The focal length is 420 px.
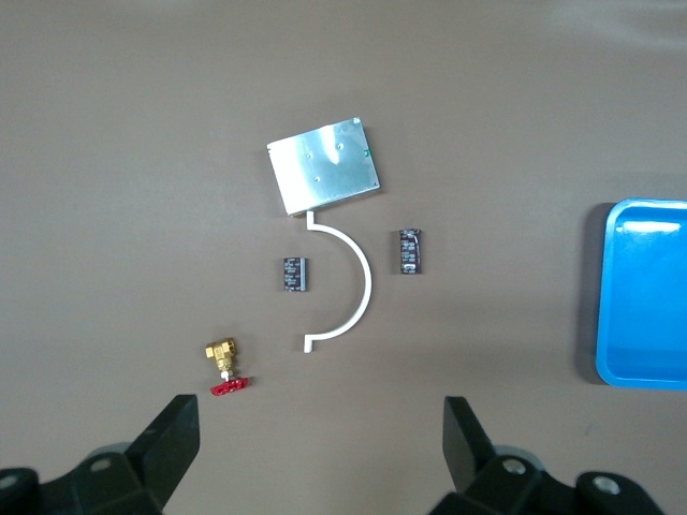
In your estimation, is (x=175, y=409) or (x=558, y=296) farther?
(x=558, y=296)

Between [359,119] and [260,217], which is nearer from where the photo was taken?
[359,119]

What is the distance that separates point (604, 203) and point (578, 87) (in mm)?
171

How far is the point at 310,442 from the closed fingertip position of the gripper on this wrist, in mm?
493

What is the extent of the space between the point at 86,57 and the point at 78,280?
0.321 m

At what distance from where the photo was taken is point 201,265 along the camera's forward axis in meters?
0.602

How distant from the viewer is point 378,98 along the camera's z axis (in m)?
0.592

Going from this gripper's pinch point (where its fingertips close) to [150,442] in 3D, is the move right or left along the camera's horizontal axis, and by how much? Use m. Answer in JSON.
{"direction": "left", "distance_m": 0.045}

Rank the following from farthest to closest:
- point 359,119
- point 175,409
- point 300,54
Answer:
point 300,54 → point 359,119 → point 175,409

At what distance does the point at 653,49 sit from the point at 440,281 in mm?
448

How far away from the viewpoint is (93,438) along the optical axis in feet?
2.002

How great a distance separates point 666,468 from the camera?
0.613 metres

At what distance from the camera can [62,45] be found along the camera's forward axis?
0.589 meters

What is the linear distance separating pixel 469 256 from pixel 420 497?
36.4 centimetres

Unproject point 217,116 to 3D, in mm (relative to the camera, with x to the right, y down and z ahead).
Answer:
(-185, -209, 593)

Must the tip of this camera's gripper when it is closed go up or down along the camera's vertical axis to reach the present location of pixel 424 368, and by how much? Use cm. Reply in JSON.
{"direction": "down", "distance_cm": 9.3}

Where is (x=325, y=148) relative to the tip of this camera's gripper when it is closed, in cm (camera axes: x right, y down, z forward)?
(-1.8, -21.4, 39.1)

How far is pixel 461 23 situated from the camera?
1.930ft

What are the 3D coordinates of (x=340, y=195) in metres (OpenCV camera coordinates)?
(-0.008, -0.089, 0.558)

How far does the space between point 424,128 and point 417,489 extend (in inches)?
20.88

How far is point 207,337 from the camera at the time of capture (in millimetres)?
606

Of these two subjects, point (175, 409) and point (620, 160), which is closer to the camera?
point (175, 409)

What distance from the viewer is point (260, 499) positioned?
614 millimetres

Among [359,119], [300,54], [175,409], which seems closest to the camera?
[175,409]

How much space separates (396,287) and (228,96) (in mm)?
365

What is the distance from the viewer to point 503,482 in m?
0.098

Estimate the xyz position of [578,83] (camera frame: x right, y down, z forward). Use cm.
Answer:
(33.1, -25.7, 59.1)
